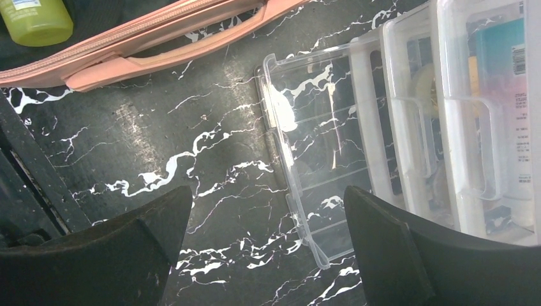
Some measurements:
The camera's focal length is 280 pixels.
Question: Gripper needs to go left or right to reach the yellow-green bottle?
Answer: left

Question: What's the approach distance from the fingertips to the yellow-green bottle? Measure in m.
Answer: 0.154 meters

